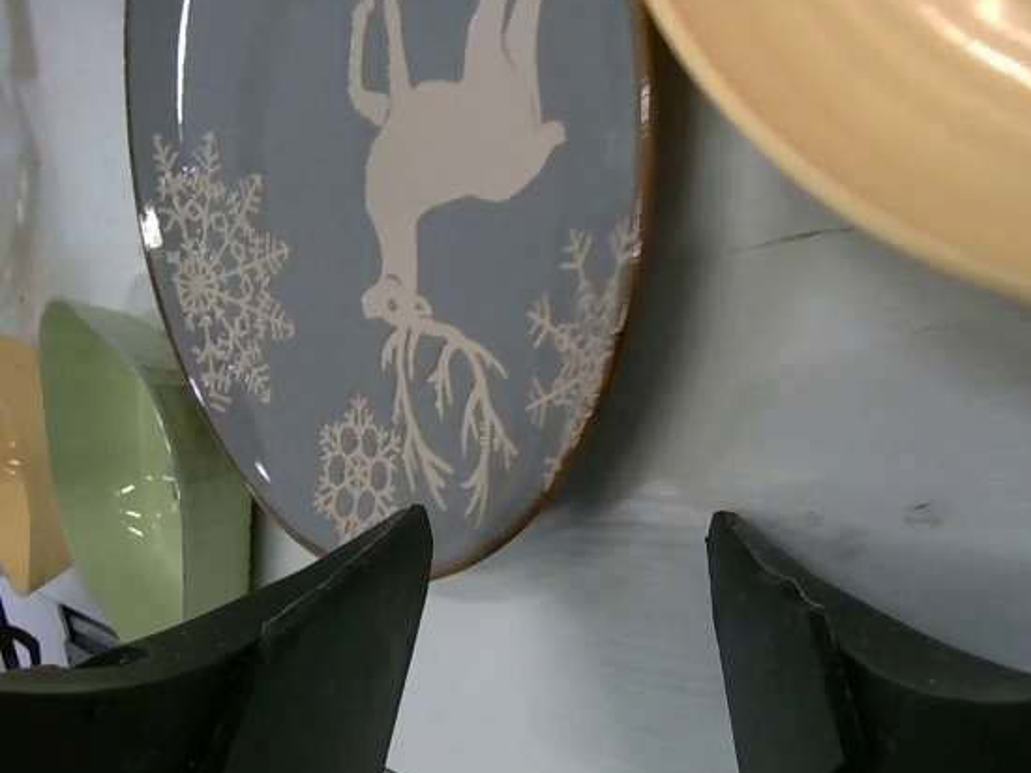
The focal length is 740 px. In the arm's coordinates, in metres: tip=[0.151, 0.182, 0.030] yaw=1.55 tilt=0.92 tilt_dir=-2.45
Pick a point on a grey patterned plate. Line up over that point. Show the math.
Grey patterned plate: pixel (388, 181)
Spot straight below the gripper: (630, 508)
Gap right in the image ≈ -0.072 m
Gap up in the image ≈ 0.074 m
Image right, in the arm's axes = (cos(yaw), sin(yaw)) = (cos(1.55), sin(1.55)) = (0.021, 1.000)
Image up, in the arm's axes = (-sin(yaw), cos(yaw)) = (-1.000, 0.021)
Move = gap right × image right + gap up × image up = -0.072 × (0.021, 1.000) + 0.074 × (-1.000, 0.021) = (-0.076, -0.070) m
Goal = tip + move = (0.151, 0.182) + (-0.076, -0.070) = (0.075, 0.112) m
Length of the move = √((-0.076)² + (-0.070)²) = 0.103 m
Lined up before moving (within 0.02 m)? 0.103 ≥ 0.02, so no
